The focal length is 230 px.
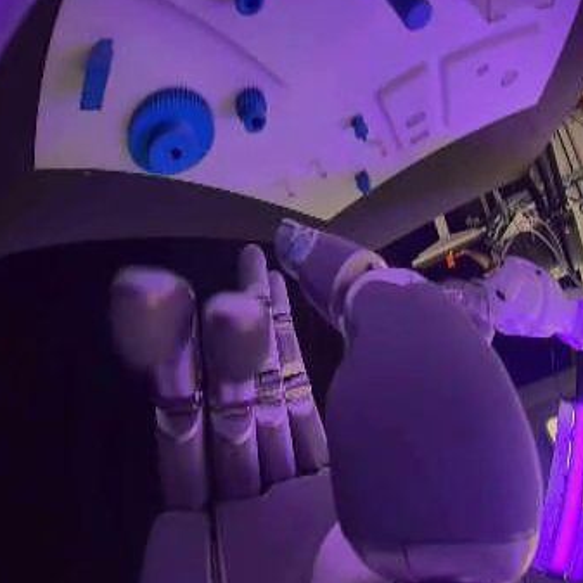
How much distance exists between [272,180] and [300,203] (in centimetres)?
7.3

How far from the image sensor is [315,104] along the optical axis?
0.181 metres

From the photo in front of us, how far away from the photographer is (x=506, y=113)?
0.678ft

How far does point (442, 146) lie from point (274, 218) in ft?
0.864

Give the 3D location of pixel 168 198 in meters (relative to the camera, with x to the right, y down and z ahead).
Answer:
(-0.125, -0.077, 0.220)

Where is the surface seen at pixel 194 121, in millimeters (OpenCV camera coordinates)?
(-68, -93, 143)

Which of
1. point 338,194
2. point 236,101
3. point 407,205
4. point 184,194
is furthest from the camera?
point 407,205

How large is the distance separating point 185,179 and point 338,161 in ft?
0.549

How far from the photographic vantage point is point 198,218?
0.900 ft

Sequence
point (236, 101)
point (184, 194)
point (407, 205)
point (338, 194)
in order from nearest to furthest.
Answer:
point (236, 101) < point (184, 194) < point (338, 194) < point (407, 205)

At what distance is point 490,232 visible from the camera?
113.4cm

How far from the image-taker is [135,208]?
207mm

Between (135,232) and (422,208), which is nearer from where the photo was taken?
(135,232)

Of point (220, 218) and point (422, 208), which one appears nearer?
point (220, 218)

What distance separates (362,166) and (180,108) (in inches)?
9.07

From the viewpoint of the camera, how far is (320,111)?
19.0 centimetres

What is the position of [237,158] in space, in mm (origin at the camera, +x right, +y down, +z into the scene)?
(-52, -99, 209)

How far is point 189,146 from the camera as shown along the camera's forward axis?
0.489 feet

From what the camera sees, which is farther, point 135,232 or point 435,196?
point 435,196

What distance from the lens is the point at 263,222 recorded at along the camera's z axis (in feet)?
1.138

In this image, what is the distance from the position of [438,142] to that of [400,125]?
3.89 inches

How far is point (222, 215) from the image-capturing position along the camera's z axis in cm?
29.1

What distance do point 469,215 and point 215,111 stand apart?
167.5 cm
